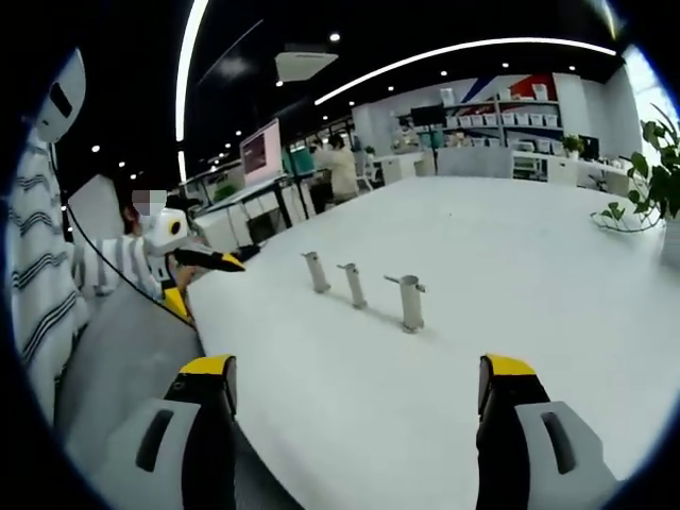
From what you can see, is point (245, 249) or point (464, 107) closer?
point (245, 249)

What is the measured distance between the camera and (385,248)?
1.463 feet

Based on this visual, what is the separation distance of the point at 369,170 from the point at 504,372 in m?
3.96

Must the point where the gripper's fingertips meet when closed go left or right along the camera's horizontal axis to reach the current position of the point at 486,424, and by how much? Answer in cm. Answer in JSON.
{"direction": "right", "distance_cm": 4.7}

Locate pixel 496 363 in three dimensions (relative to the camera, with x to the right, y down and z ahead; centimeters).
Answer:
(6.7, 4.8, 8.0)

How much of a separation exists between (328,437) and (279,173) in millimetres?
863

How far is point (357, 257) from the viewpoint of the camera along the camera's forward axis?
0.44m

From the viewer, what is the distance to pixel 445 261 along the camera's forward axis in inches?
13.64

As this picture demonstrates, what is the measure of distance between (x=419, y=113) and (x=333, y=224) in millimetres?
3745

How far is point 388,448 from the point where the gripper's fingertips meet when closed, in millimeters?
89

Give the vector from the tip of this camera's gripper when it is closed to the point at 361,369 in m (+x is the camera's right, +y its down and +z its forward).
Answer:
(0.006, 0.050, 0.082)

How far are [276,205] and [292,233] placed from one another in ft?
5.45

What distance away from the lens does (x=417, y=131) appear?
410.6 cm

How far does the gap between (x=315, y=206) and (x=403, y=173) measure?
169.0 centimetres

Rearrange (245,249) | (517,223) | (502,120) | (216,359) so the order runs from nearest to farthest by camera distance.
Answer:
1. (216,359)
2. (517,223)
3. (245,249)
4. (502,120)

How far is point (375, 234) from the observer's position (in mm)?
527

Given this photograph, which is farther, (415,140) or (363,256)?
(415,140)

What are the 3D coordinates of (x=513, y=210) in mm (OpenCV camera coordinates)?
(427, -127, 470)

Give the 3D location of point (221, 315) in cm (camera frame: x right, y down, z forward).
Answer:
(-23.8, 10.3, 35.3)

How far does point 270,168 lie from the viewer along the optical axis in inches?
32.99

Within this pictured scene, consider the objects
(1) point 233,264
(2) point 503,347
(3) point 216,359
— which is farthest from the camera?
(1) point 233,264

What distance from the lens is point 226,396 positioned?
0.07 m

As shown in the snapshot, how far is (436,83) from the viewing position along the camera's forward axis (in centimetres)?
396.7

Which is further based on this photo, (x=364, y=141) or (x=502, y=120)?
(x=364, y=141)

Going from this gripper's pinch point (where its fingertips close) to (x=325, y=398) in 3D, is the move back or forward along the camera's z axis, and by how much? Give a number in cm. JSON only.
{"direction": "forward", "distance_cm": 5.7}

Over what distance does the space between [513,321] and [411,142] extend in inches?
197.35

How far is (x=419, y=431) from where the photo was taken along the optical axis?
0.13 m
